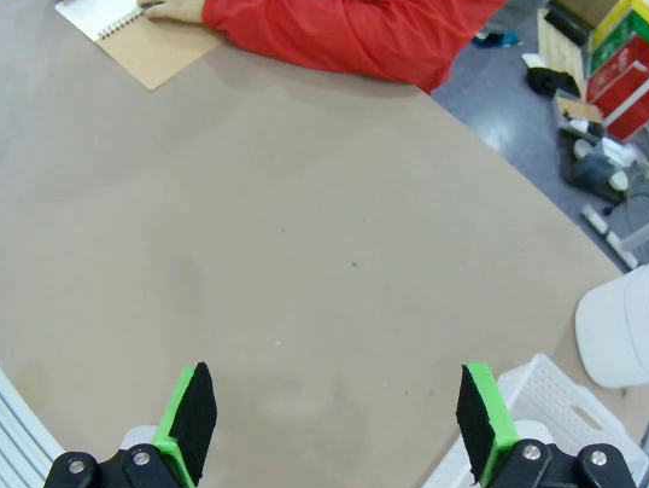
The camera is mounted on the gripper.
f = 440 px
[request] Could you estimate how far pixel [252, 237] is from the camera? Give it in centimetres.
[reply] Depth: 44.6 centimetres.
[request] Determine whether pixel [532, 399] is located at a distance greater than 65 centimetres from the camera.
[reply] No.
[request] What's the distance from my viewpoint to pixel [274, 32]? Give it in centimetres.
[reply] Around 49.4 centimetres.
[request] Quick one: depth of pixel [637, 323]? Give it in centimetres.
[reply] Somewhere near 35.9 centimetres.
